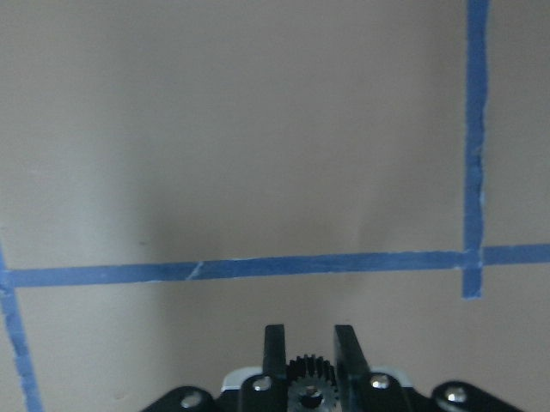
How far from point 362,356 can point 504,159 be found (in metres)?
0.121

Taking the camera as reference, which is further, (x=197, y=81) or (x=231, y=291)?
(x=231, y=291)

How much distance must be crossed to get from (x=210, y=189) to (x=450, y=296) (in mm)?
133

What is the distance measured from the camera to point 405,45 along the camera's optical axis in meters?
0.178

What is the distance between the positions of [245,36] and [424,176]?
0.105 m

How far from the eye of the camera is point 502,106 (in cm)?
18.2

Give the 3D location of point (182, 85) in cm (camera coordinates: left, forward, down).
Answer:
(4.4, 18.4, -5.7)

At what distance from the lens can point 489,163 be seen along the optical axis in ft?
0.617

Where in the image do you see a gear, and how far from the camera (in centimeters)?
(308, 381), 14.2 centimeters

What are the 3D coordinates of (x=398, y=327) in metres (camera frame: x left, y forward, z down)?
(-0.063, 0.208, 0.063)

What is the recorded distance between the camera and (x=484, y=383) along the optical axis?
0.213 m

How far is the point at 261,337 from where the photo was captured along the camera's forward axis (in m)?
0.211

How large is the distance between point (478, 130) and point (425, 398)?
0.126 metres

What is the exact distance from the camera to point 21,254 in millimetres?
205

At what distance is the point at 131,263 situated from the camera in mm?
204

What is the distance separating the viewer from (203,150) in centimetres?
19.1

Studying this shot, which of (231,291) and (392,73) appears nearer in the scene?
(392,73)
